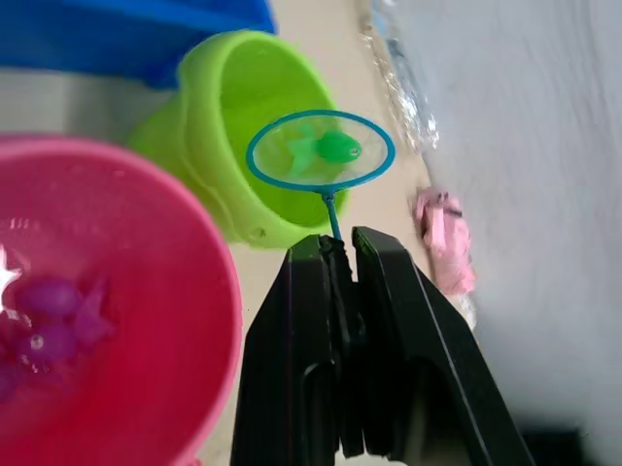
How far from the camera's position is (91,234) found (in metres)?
0.177

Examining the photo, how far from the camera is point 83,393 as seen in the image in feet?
0.589

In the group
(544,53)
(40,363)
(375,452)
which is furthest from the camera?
(544,53)

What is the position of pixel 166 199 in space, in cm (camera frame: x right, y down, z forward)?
(-5.9, -1.3, 15.8)

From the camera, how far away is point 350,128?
0.676 ft

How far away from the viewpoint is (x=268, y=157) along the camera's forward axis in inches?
7.45

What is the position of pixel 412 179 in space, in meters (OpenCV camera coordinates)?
(0.173, -0.087, 0.645)

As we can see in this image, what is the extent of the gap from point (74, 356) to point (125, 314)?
0.029m

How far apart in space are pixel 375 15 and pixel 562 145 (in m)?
0.360

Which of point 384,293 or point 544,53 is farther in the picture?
point 544,53

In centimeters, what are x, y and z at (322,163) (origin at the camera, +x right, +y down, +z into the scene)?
(0.6, -3.4, 19.1)

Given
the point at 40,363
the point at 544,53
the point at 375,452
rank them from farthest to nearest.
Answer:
the point at 544,53 > the point at 40,363 > the point at 375,452

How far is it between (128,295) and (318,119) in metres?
0.133

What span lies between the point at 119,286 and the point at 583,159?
683mm

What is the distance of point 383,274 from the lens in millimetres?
68

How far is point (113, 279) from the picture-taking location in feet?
0.620

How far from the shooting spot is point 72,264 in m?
0.182

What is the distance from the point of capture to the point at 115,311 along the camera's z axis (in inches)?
7.53

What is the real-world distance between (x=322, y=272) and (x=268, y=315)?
0.041 ft

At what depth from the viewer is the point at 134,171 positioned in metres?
0.145

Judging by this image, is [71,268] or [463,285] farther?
[463,285]

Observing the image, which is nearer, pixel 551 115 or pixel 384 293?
pixel 384 293

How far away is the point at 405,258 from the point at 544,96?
2.152 ft
